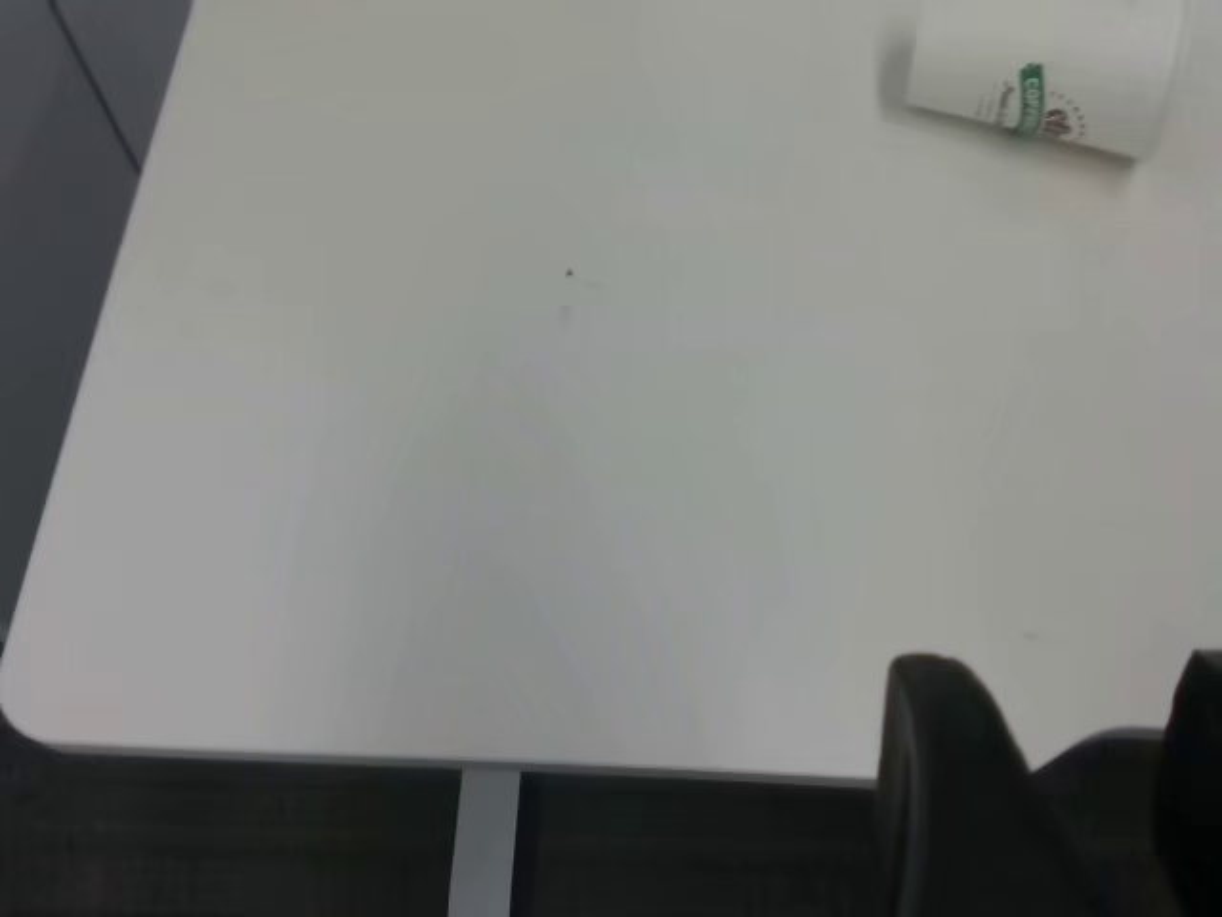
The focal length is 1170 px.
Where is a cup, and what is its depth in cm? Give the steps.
Pixel: (1072, 71)
Endpoints: (915, 44), (1172, 81)
Size in pixels = √((1172 - 915)² + (81 - 44)²) = 260 px
Physical size ≈ 11.8 cm
Distance from the camera = focal length · physical size / size in pixels = 1170 · 11.8 / 260 = 53.1 cm
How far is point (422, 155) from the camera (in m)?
0.591
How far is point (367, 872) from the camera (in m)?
1.202
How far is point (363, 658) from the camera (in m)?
0.473
